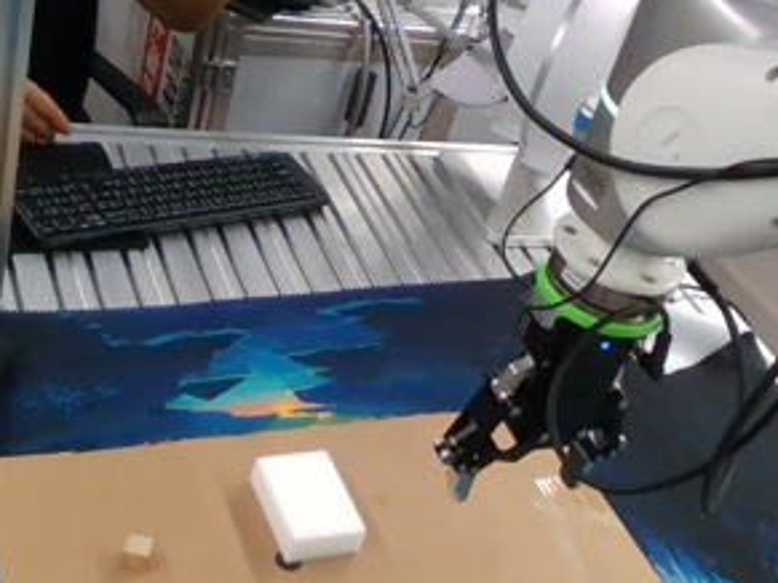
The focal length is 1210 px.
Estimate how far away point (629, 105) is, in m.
0.569
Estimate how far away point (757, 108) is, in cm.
51.6
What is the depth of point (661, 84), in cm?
55.2
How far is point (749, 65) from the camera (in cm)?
52.5
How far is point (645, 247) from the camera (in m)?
0.741
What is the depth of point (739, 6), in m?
0.625
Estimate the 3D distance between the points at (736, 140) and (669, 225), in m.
0.055
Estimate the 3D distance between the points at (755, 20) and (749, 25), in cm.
0.4
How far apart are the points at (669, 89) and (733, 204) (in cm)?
6.1
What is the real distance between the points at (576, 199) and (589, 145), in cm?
3.5
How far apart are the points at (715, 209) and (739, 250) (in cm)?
2.7
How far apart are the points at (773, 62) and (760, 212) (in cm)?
6.4
